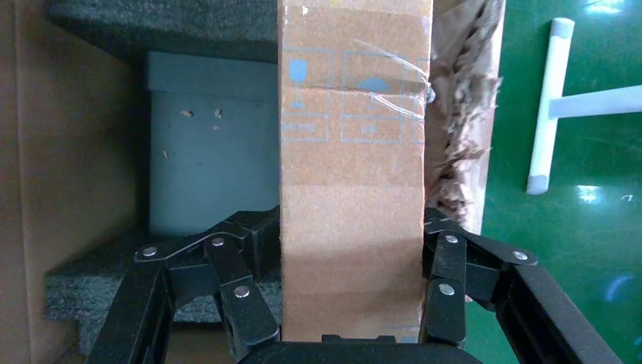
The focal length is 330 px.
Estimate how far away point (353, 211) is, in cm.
11.8
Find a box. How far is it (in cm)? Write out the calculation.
Position in the image: (352, 151)
Opposite edges: (281, 170), (422, 170)
Size in pixels = 422 - 281 = 141 px
Physical size ≈ 5.0 cm
Distance = focal length · physical size / size in pixels = 330 · 5.0 / 141 = 11.7 cm
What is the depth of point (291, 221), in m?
0.116
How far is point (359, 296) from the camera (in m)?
0.120
